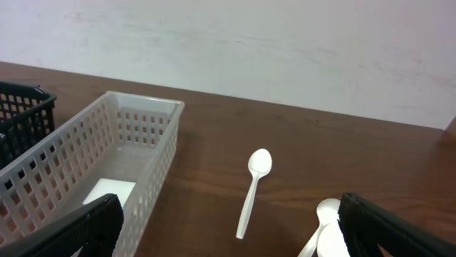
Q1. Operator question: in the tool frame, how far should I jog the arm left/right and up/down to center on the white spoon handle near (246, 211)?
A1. Right by 26 mm, down by 156 mm.

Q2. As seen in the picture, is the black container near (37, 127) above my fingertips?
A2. Yes.

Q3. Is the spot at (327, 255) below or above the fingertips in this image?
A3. Below.

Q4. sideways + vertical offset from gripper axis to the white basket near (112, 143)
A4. Left by 182 mm, down by 105 mm.

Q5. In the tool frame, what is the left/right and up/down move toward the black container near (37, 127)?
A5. Left by 261 mm, down by 60 mm.

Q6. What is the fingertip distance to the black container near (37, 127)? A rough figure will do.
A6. 342 mm.

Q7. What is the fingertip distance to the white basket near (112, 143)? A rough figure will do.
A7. 327 mm.

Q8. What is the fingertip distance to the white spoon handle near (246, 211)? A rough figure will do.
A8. 224 mm.

